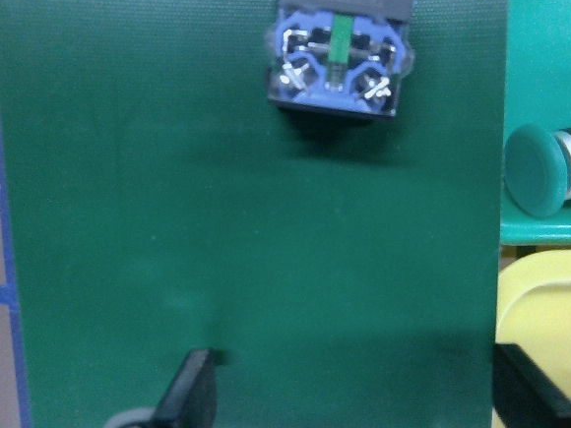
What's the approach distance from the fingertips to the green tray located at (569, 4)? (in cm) 6.2 cm more.
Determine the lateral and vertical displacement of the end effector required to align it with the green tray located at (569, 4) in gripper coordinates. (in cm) It's 10.2 cm right and 13.7 cm up in the gripper's frame.
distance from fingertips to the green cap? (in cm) Around 10.4 cm, I'd say.
